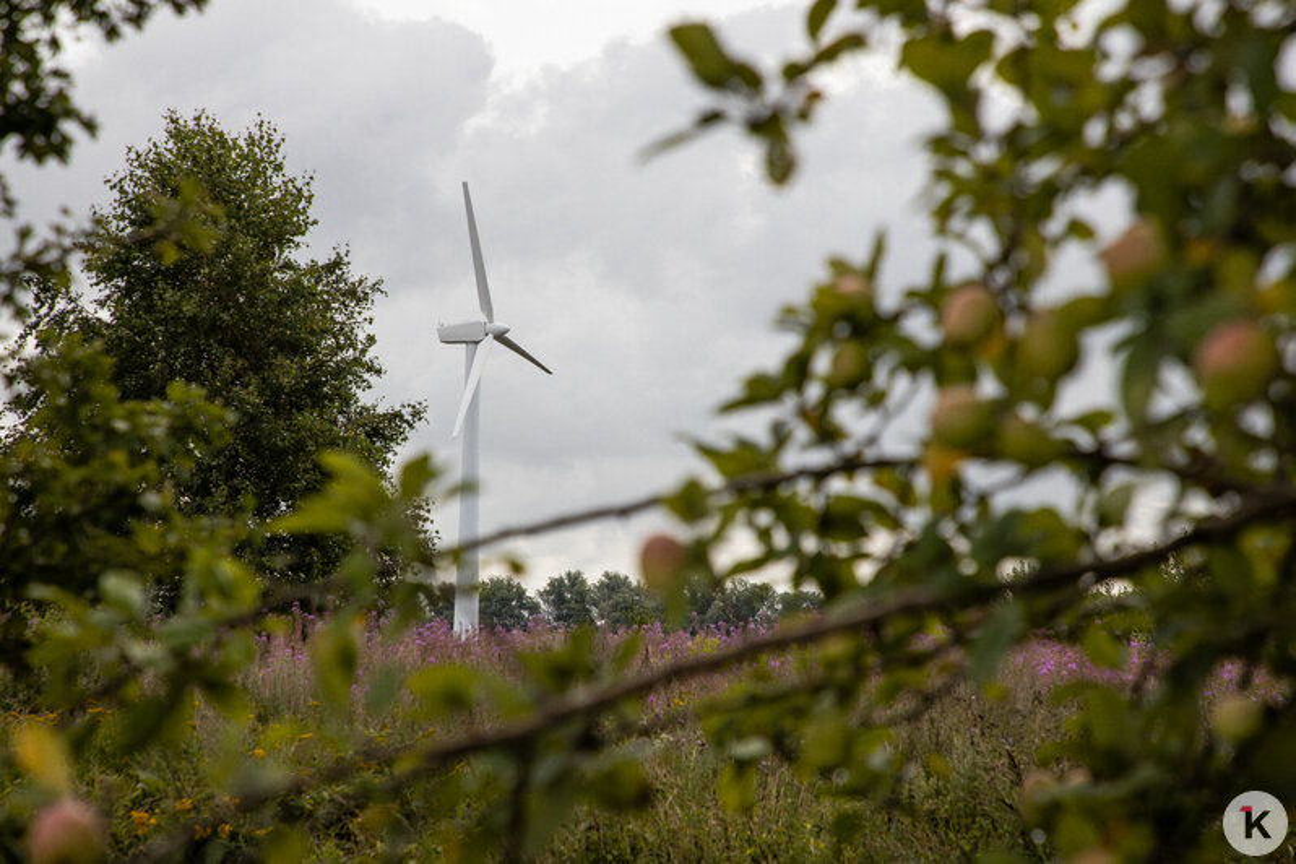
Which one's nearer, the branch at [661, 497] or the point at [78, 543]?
That's the branch at [661, 497].
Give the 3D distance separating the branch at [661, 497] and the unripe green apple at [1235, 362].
Roughly 16.0 in in a straight line.
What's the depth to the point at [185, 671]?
The camera is 39.6 in from the point at [185, 671].
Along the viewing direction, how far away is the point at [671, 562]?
Depth: 39.4 in.
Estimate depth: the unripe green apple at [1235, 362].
It's roughly 37.5 in from the lens.
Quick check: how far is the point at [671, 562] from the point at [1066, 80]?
That's roughly 17.6 in.
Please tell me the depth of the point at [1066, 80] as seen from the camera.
Approximately 39.2 in.
